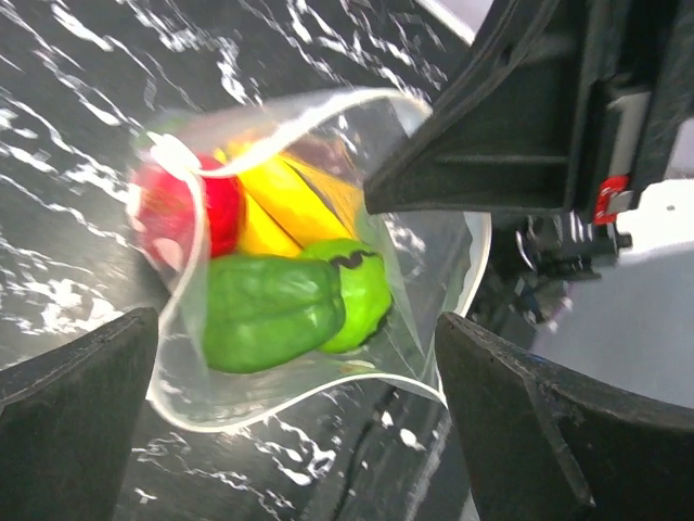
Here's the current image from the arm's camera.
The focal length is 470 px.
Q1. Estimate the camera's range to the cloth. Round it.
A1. The camera can't see the cloth from here.

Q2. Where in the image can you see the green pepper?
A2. (268, 315)

